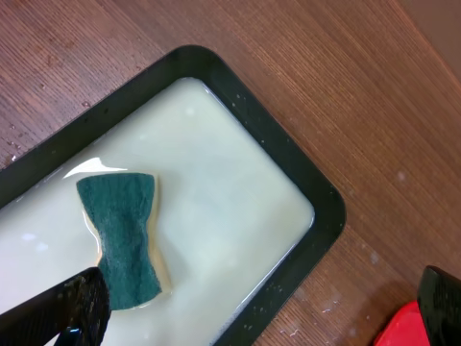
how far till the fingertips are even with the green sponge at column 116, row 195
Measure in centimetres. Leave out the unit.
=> 10.5
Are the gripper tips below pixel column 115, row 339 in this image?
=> no
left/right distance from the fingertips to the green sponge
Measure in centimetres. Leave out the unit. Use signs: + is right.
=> -9.5
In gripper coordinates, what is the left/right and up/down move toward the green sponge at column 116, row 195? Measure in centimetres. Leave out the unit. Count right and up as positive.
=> (-9.5, -2.9)
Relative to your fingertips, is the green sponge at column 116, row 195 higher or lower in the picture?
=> higher
